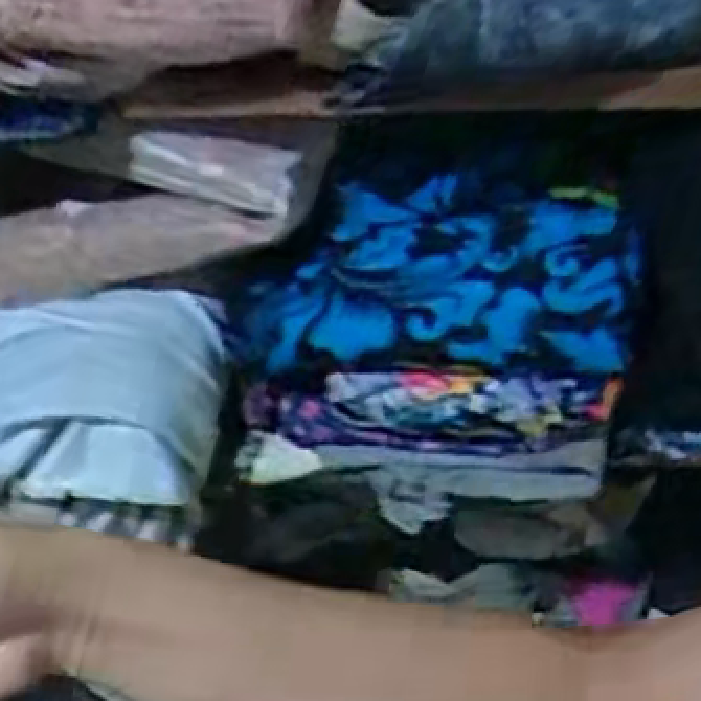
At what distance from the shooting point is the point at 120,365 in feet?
2.202

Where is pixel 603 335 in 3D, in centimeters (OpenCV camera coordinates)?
(13.5, -0.8, 62.7)

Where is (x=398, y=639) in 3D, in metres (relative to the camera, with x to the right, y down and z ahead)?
(0.016, 0.097, 0.390)

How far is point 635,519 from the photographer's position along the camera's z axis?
962 millimetres

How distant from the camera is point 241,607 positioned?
0.378 meters

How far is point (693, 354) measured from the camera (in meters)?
0.659

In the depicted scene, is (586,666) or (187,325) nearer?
(586,666)

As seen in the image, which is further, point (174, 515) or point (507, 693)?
point (174, 515)

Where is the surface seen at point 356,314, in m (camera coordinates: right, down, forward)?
(0.003, -0.020, 0.652)

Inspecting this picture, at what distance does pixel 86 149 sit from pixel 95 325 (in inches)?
3.97

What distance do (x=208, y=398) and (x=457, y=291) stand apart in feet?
0.523

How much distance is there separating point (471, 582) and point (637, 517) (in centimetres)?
14.8

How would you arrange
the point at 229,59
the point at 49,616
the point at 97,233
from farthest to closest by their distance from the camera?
1. the point at 97,233
2. the point at 229,59
3. the point at 49,616

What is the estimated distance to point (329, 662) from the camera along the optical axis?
37.9cm

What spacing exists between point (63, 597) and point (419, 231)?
1.229 ft

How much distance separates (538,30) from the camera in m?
0.543

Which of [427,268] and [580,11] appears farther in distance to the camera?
[427,268]

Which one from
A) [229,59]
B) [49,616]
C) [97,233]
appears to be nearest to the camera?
[49,616]

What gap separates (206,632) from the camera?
0.372 m

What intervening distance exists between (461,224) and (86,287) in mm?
223

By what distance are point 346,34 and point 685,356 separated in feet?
0.843

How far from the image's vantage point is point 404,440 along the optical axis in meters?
0.688

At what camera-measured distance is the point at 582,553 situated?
97.2 cm
